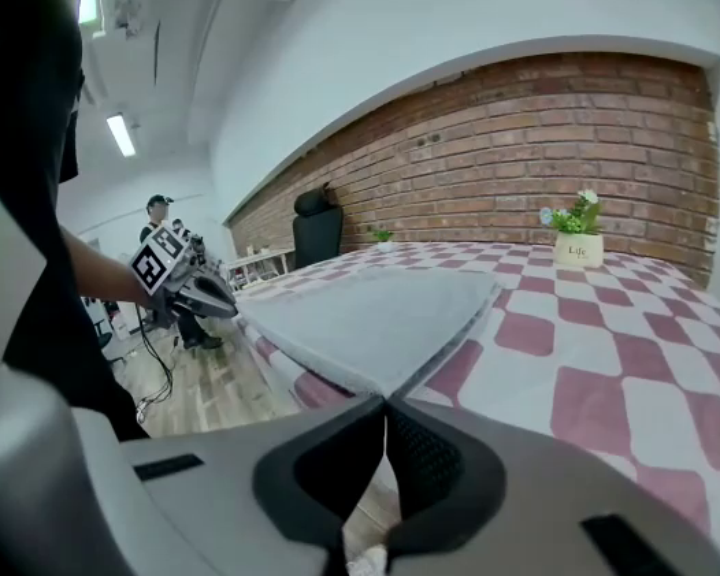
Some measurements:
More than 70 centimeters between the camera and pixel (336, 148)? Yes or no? yes
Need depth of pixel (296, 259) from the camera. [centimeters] That's 147.5 centimeters.
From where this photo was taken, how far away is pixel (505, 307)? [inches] That's 9.7 inches.
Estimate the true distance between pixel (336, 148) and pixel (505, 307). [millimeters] Best guess: 1308 millimeters.
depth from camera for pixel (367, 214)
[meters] Around 1.136 meters.
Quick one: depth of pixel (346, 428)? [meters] Close to 0.074 meters.
